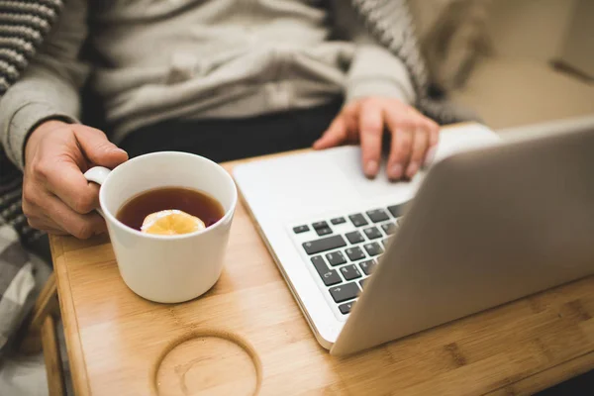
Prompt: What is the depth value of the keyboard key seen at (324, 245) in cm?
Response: ~51.5 centimeters.

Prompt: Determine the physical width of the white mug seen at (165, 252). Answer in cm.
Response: ~8.7 centimeters.

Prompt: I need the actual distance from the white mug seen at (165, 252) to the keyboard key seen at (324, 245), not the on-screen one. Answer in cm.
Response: ~13.4 centimeters.

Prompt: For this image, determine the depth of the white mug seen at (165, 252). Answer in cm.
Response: ~43.3 centimeters.

